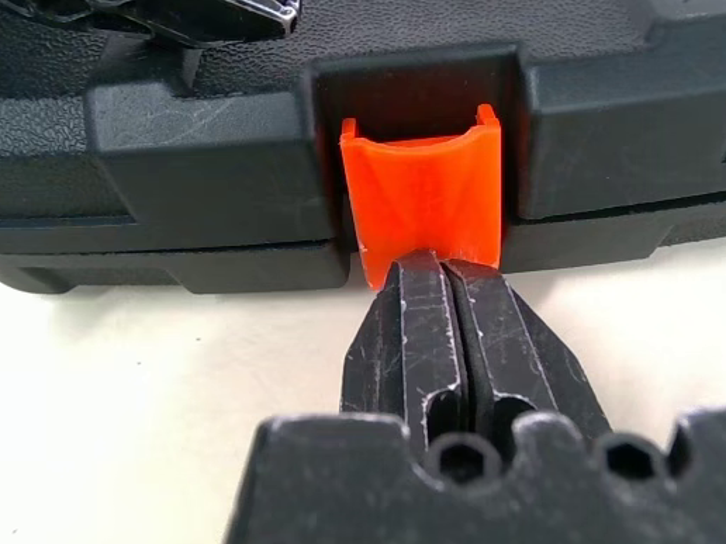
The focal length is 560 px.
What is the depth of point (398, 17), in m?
0.096
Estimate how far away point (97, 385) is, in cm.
13.6
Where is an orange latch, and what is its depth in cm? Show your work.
Location: (424, 194)
Opposite edges: (352, 204), (499, 190)
Apparent span = sqrt((499 - 352)**2 + (204 - 190)**2) = 148 px
Physical span ~ 2.5 cm
Depth = focal length * physical span / apparent span = 560 * 2.5 / 148 = 9.5 cm
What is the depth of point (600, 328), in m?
0.128
